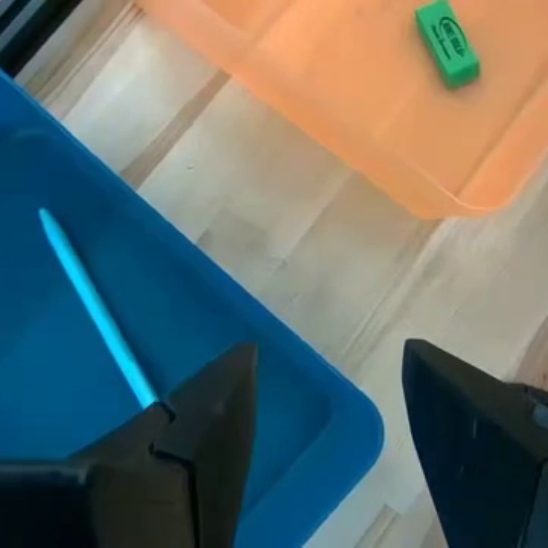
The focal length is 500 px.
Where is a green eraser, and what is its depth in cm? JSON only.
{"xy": [448, 43], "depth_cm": 27.7}
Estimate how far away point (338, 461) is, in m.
0.23
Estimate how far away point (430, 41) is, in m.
0.28
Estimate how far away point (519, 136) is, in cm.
27.7
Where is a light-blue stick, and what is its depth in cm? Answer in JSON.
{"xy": [101, 311], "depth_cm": 26.1}
